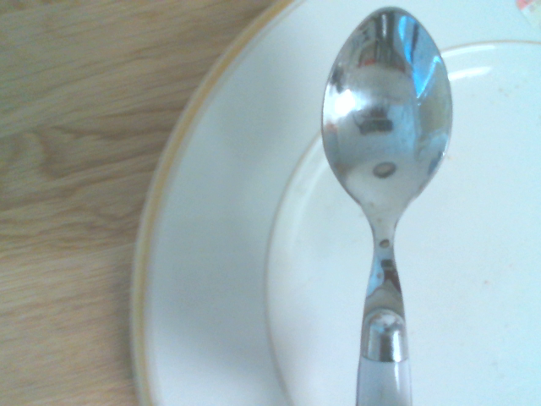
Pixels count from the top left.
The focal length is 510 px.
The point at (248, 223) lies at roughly 0.19 meters from the camera.
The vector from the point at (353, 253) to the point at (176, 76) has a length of 0.10 meters.
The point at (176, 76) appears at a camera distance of 0.20 meters.
